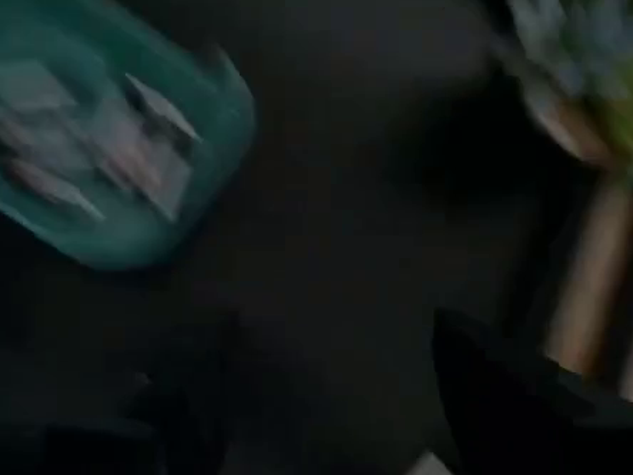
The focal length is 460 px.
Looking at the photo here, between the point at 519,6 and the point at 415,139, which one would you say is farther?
the point at 415,139

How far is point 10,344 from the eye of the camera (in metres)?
0.211

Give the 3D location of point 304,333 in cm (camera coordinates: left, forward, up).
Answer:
(0.7, 24.7, -5.1)

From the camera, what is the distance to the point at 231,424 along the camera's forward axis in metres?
0.228

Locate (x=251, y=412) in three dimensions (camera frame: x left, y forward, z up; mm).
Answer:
(33, 232, -88)

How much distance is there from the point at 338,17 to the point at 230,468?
0.881 ft

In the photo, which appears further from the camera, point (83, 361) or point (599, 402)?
point (83, 361)

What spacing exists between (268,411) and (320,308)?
0.194 ft

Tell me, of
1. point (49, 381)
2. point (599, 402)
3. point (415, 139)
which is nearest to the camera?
point (599, 402)

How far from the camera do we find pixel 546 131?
0.239 meters

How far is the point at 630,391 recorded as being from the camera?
27.1cm

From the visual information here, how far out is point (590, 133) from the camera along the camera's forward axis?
0.238m

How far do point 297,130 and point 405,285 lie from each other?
109 mm

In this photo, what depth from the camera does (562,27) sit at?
8.71 inches

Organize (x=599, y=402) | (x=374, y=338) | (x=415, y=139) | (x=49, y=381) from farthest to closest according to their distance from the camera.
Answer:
(x=415, y=139) → (x=374, y=338) → (x=49, y=381) → (x=599, y=402)

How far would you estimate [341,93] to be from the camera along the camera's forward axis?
28.6 cm

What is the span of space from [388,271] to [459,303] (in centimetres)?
4.6

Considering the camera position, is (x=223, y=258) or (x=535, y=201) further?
(x=535, y=201)

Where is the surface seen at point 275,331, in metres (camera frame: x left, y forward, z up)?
(0.022, 0.244, -0.049)

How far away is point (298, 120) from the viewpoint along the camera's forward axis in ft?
0.900

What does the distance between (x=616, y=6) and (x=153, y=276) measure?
248 millimetres

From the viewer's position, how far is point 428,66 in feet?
1.002

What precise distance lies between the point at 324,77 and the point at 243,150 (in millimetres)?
70
